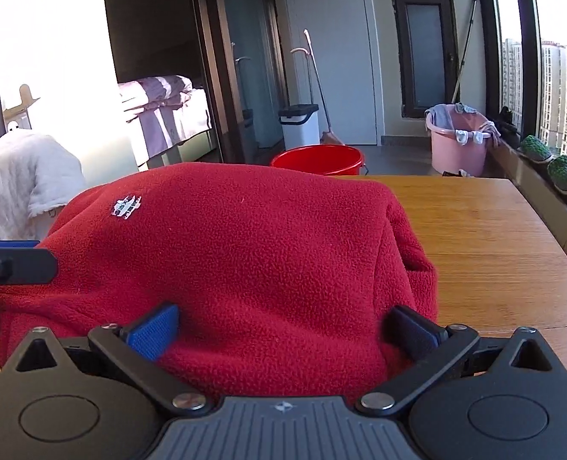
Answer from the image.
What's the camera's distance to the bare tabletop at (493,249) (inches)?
9.8 in

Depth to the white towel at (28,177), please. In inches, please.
13.0 in

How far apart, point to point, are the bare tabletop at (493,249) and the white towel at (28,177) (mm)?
551 mm

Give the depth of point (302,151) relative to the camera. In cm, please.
130.7 cm

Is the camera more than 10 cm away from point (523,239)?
yes

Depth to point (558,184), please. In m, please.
0.920 m

